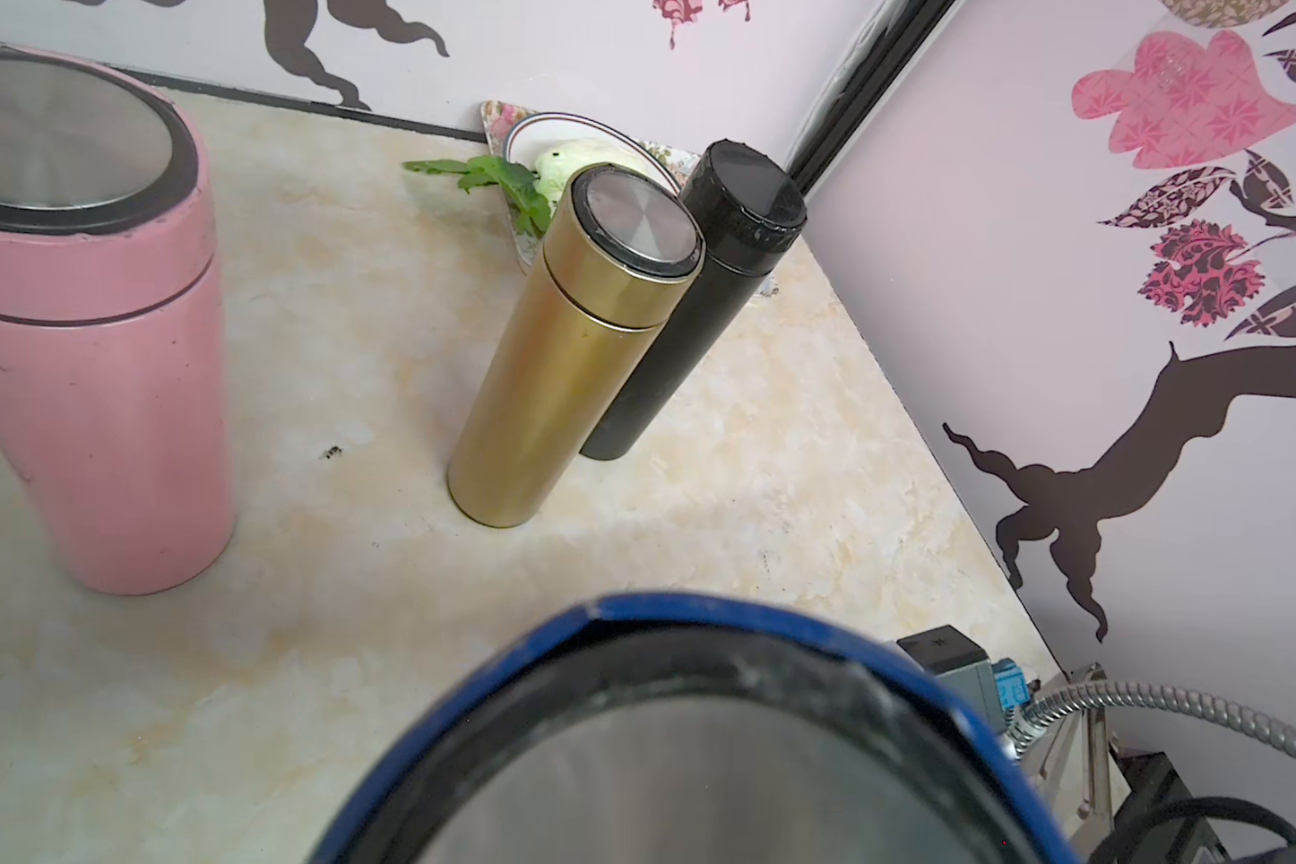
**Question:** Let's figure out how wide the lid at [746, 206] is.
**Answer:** ~5.9 cm

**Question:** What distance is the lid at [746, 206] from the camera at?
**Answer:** ~28.7 cm

